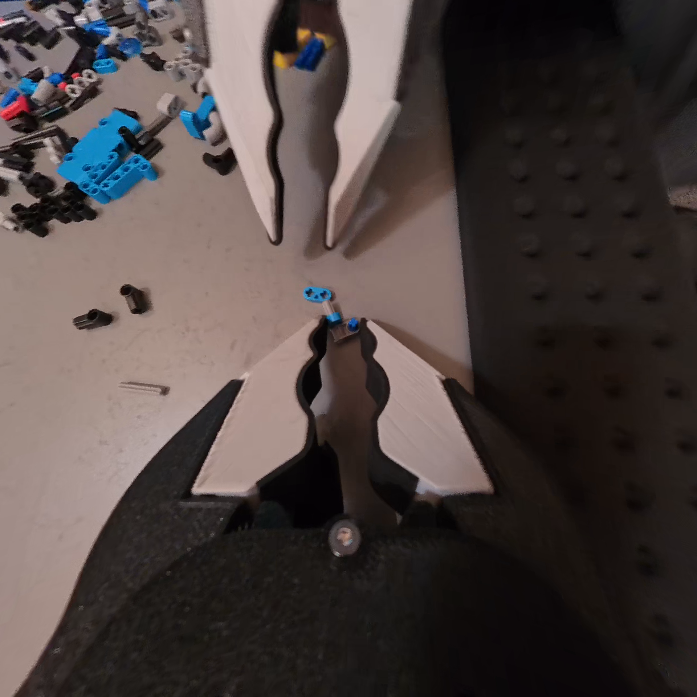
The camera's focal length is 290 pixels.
What depth would a depth sensor at the camera report for the black studded mat at (565, 264)?
13.8 centimetres.
What's the camera's distance to the lone grey axle at (145, 387)?
15.0 centimetres.
How much distance lies between the black studded mat at (565, 264) and the larger blue beam build at (102, 162), point to point?
27.2 centimetres.
With the thin blue two-hole link at (318, 294) as zero, what's the depth of the spot at pixel (447, 29)?
3.4 centimetres.
Who is nearer to the camera, the spot at pixel (229, 50) or the larger blue beam build at (102, 162)?
The spot at pixel (229, 50).
